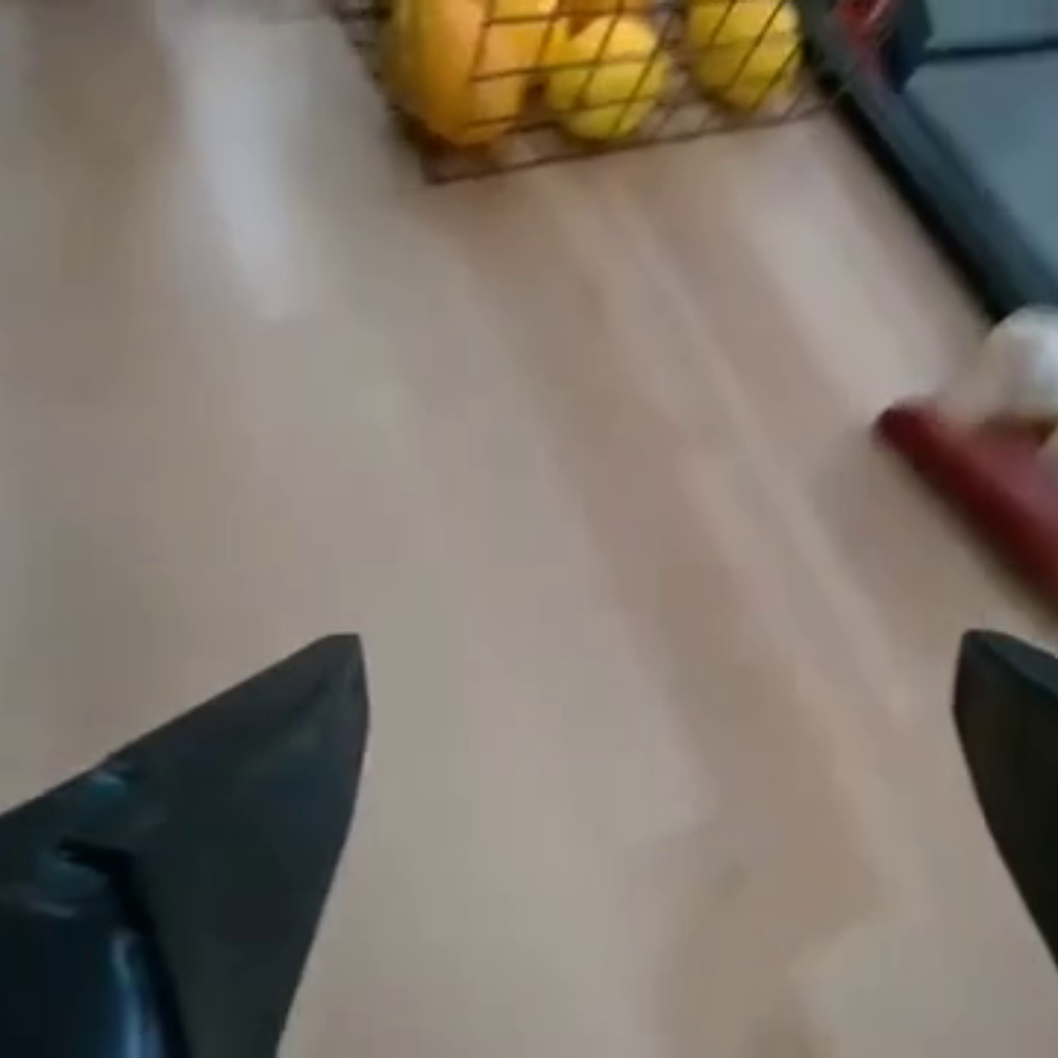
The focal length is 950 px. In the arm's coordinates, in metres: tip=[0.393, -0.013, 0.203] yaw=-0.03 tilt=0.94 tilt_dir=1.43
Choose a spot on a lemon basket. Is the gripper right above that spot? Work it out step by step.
Lemon basket: at (524, 83)
Spot straight below the gripper: (488, 961)
Gap right in the image ≈ -0.006 m, ignoring height (the point only appears right of the landing spot because of the viewpoint)
Gap up in the image ≈ 0.360 m
Image right, in the arm's axes = (cos(yaw), sin(yaw)) = (cos(-0.03), sin(-0.03)) = (1.000, -0.030)
Image up, in the arm's axes = (-sin(yaw), cos(yaw)) = (0.030, 1.000)
Move = gap right · image right + gap up · image up = -0.006 · (1.000, -0.030) + 0.360 · (0.030, 1.000) = (0.005, 0.360) m
Goal = tip + move = (0.393, -0.013) + (0.005, 0.360) = (0.398, 0.347) m
Length of the move = √(0.005² + 0.360²) = 0.360 m
Lined up (within 0.02 m)? 0.360 ≥ 0.02, so no
